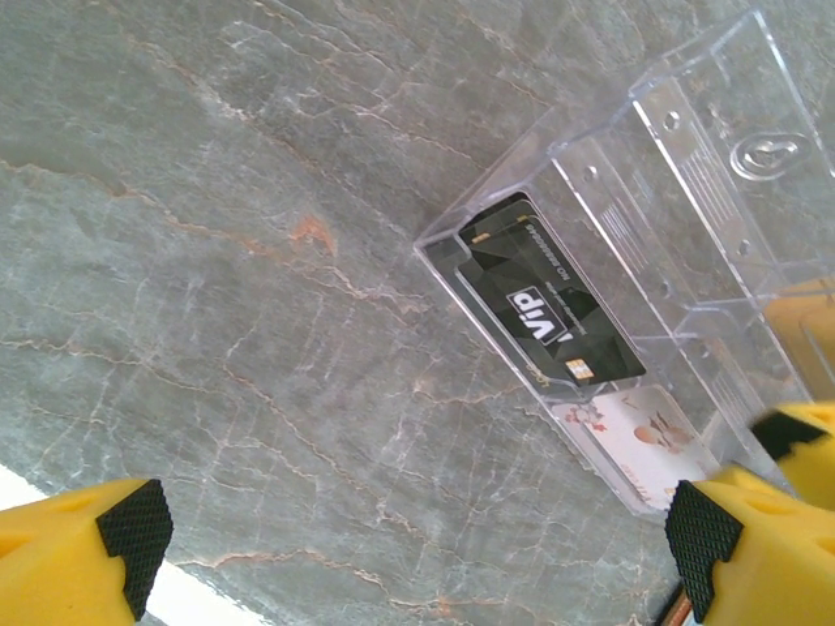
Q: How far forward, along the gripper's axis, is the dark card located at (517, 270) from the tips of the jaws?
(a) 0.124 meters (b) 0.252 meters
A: a
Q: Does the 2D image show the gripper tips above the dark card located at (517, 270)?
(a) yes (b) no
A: b
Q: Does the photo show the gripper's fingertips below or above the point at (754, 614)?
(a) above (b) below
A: a
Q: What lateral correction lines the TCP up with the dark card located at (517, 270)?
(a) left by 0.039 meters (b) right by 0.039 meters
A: b
